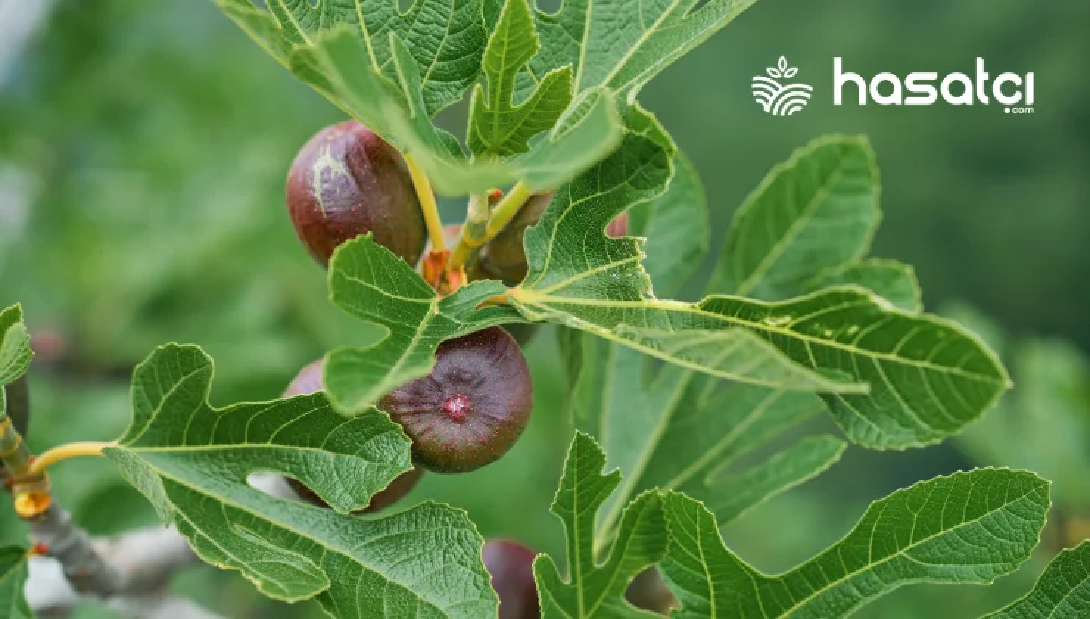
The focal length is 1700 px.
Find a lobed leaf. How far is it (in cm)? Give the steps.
Location: (753, 335)
Endpoints: (532, 229), (983, 410)
Size in the image = sqrt((983 - 532)^2 + (410 - 229)^2) = 486 px
Actual size ≈ 13.2 cm
Distance = focal length * actual size / size in the image = 1700 * 13.2 / 486 = 46.2 cm
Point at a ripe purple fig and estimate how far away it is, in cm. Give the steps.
Location: (379, 498)
Endpoints: (292, 379), (386, 507)
Size in the image = sqrt((386 - 292)^2 + (507 - 379)^2) = 159 px
Actual size ≈ 4.9 cm
Distance = focal length * actual size / size in the image = 1700 * 4.9 / 159 = 52.4 cm
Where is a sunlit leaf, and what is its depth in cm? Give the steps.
Location: (802, 220)
Endpoints: (726, 294), (872, 152)
Size in the image = sqrt((872 - 726)^2 + (294 - 152)^2) = 204 px
Actual size ≈ 7.3 cm
Distance = focal length * actual size / size in the image = 1700 * 7.3 / 204 = 60.8 cm
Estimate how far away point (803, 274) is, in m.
0.605
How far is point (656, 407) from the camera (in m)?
0.624
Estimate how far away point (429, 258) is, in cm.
53.8
